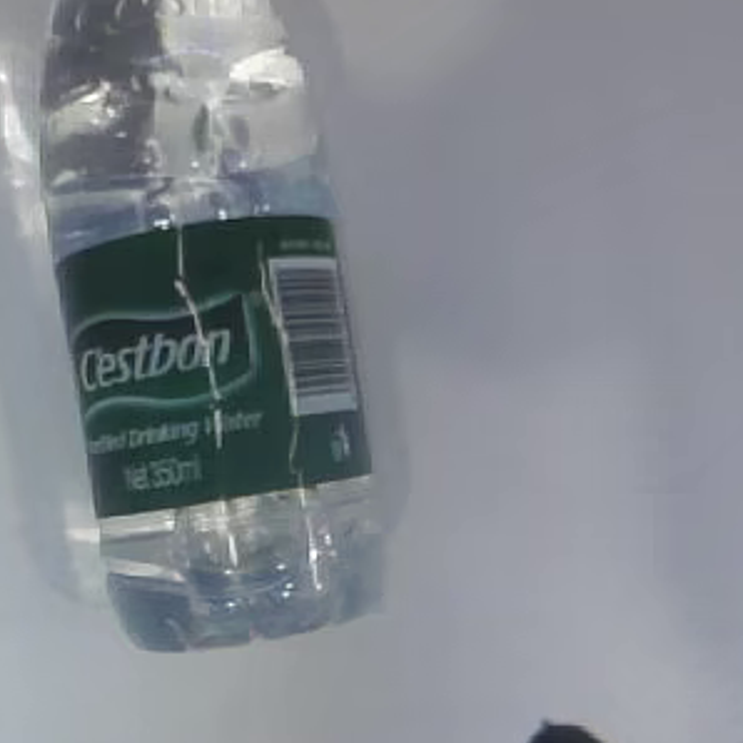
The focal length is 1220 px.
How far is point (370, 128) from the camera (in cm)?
29.3
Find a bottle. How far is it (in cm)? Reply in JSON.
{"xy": [190, 208], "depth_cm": 23.4}
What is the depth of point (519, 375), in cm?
29.7
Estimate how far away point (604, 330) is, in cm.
29.9
